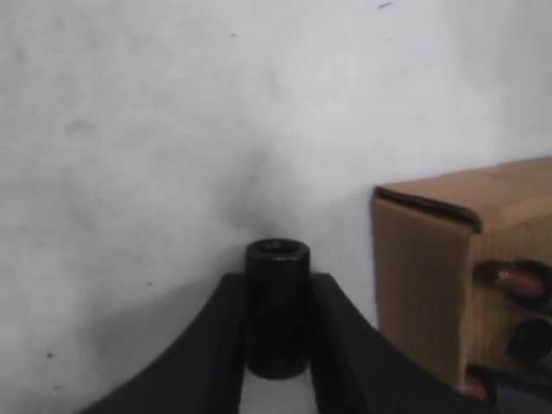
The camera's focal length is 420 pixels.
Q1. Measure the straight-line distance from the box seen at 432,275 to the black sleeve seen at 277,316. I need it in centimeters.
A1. 4.2 cm

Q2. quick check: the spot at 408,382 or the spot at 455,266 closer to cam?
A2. The spot at 408,382

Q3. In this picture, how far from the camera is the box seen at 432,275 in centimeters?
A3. 11.1 cm

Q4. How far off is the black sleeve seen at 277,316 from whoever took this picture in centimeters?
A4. 10.6 cm

